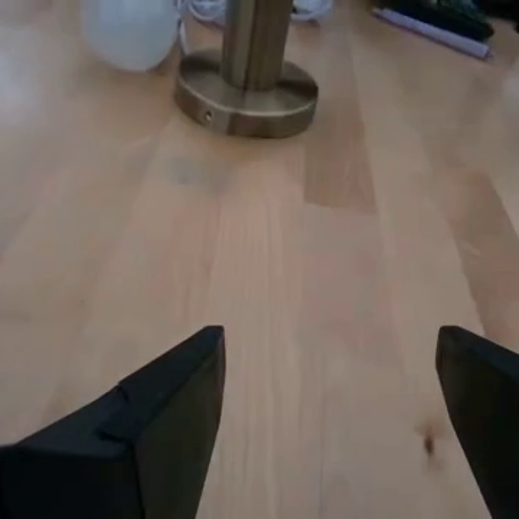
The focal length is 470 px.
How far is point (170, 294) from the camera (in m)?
0.199
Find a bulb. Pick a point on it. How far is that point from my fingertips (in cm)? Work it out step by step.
Where the fingertips would meet: at (330, 344), depth ≈ 11.0 cm
Bulb: at (129, 26), depth ≈ 28.9 cm
Forward = object depth − fingertip depth = 28.9 − 11.0 = 17.9 cm
Right of the fingertips ≈ -10.9 cm
Down from the fingertips ≈ -16.6 cm
Straight-line distance = √(forward² + right² + down²) = √(17.9² + (-10.9)² + (-16.6)²) = 26.7 cm
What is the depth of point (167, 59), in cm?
34.9
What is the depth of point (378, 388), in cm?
18.6
